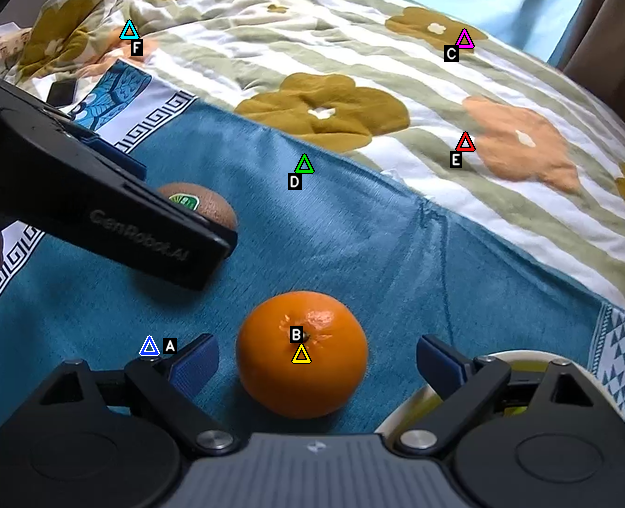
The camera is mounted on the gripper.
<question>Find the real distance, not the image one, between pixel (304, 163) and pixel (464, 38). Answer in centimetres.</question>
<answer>86.9 cm</answer>
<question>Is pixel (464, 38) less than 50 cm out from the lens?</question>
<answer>no</answer>
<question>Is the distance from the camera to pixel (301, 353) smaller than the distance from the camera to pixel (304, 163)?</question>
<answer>yes</answer>
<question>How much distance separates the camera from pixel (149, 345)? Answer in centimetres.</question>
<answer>18.2 cm</answer>
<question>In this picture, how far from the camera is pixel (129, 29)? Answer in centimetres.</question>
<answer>73.3 cm</answer>
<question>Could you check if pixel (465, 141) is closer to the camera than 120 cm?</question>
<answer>yes</answer>
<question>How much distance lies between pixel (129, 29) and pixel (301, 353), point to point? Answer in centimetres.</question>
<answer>104.1 cm</answer>
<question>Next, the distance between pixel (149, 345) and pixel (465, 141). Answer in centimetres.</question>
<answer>59.8 cm</answer>
